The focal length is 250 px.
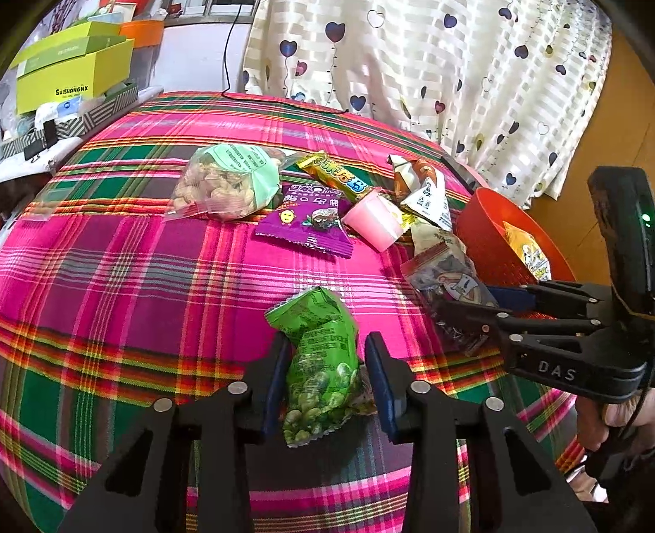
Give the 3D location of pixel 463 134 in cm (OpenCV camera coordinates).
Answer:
(47.0, -45.8, 70.2)

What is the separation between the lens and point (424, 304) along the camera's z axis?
0.584 ft

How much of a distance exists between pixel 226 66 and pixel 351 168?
562 mm

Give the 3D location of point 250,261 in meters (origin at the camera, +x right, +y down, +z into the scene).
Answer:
(-0.051, -0.004, 0.164)

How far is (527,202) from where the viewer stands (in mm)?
822

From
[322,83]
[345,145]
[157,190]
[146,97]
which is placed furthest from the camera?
[322,83]

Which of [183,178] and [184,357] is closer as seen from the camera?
[184,357]

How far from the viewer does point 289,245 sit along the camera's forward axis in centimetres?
18.4

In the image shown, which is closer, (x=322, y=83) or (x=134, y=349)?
(x=134, y=349)

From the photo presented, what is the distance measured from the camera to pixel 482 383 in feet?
0.494

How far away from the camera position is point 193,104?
0.359 meters

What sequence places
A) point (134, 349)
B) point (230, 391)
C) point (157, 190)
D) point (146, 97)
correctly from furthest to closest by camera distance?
point (146, 97)
point (157, 190)
point (134, 349)
point (230, 391)

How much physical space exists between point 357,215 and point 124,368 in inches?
7.23

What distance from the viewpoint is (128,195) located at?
0.168 m

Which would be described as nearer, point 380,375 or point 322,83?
point 380,375

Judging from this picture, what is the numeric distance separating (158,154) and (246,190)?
168mm

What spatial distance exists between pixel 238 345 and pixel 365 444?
8.5 centimetres

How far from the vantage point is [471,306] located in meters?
0.145

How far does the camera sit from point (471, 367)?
0.158 metres

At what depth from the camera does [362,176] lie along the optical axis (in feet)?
0.978

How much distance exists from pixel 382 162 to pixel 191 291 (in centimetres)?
32.2

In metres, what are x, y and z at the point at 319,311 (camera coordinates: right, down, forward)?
(-0.004, 0.020, 0.110)

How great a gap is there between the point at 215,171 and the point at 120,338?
118 mm
